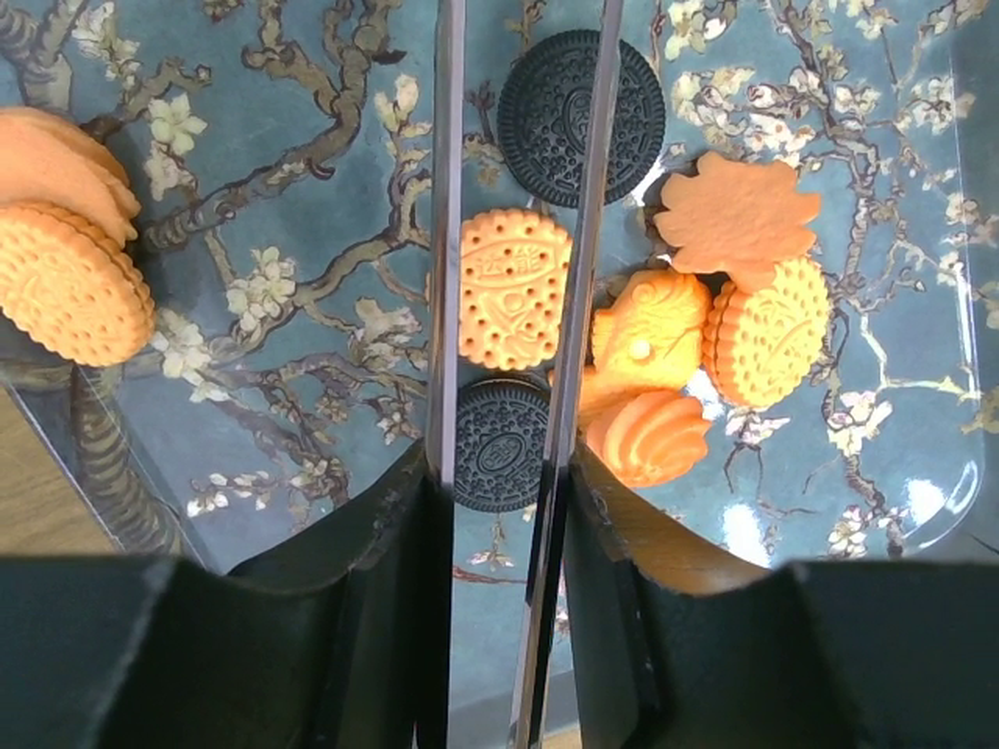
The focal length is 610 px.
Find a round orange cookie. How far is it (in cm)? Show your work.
Location: (515, 250)
Endpoints: (514, 369), (516, 210)
Apparent span = sqrt((516 - 514)^2 + (369 - 210)^2) = 159 px
Real span ≈ 4.7 cm
Distance = focal length * real span / apparent span = 610 * 4.7 / 159 = 18.0 cm
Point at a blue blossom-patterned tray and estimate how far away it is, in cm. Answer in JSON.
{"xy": [266, 124], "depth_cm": 17.0}
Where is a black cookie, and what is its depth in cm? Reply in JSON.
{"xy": [501, 412], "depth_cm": 19.0}
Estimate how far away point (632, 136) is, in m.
0.167
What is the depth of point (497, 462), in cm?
19.5
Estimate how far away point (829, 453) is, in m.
0.220
